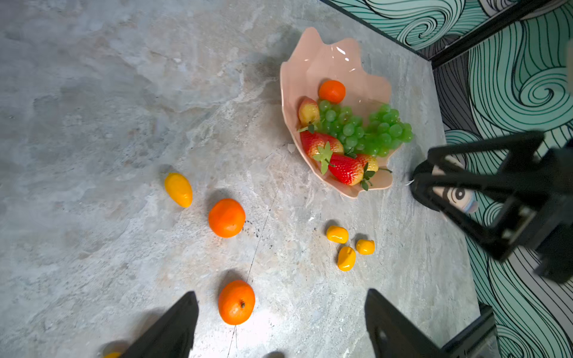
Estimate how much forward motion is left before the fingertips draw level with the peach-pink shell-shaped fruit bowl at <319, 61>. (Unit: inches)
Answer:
~12.7 inches
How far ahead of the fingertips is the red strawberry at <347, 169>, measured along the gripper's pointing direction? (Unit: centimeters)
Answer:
~20.6 centimeters
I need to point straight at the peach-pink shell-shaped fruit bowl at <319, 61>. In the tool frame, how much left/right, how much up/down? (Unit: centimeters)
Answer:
Right by 6.3 centimeters, up by 10.6 centimeters
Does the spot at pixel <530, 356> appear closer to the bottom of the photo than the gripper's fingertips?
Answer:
Yes
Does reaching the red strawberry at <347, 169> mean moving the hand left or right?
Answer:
Right
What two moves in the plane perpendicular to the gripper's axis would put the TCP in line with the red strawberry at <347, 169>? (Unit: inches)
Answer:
Right by 3.7 inches, down by 1.1 inches
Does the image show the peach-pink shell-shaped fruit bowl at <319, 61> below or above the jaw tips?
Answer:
Above
